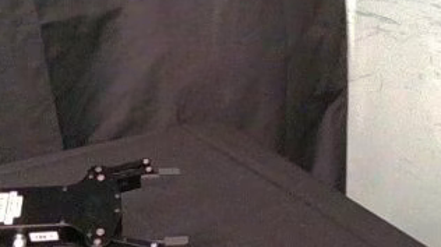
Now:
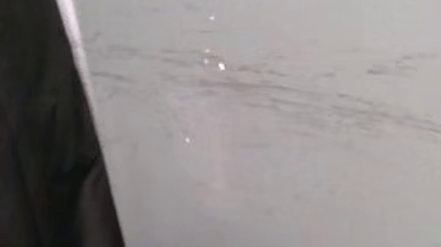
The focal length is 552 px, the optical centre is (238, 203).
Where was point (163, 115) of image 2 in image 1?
[419, 56]
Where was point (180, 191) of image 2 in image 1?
[417, 130]
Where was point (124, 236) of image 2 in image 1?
[349, 166]
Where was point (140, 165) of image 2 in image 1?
[383, 101]
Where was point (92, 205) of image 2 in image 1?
[330, 131]
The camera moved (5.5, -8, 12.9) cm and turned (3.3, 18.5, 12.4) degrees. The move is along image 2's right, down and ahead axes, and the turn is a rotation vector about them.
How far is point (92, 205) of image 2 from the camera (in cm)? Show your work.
Same point in image 1: (330, 131)
Lens distortion: small
Corrected for the turn = (330, 131) rotated by (-3.3, -18.5, -12.4) degrees = (137, 164)
Disparity in x = 137 - 92 = 45 px
Pixels from centre = 137 - 238 = -101 px
Depth = (focal length * move right - pixels from centre * move ahead) / disparity = (552 * 5.5 - (-101) * 12.9) / 45 = (3036 - (-1302.9)) / 45 = 4338.9 / 45 = 96.4 cm
